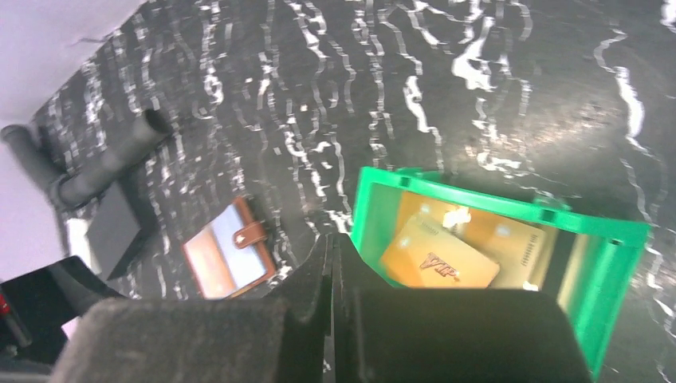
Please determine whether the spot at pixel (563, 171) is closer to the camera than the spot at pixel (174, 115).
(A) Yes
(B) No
A

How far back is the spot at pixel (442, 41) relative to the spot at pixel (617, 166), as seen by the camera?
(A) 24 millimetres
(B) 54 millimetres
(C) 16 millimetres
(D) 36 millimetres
B

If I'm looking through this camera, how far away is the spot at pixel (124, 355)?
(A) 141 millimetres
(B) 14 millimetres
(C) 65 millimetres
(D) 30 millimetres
D

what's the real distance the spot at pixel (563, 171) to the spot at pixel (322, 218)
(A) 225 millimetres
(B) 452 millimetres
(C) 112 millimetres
A

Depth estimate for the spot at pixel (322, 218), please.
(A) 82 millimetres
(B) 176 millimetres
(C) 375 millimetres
C

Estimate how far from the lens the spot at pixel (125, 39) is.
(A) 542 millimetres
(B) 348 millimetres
A

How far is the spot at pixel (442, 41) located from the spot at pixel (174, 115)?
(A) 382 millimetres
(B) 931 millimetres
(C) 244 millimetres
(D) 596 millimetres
A

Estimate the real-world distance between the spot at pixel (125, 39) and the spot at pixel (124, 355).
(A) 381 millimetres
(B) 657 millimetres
B

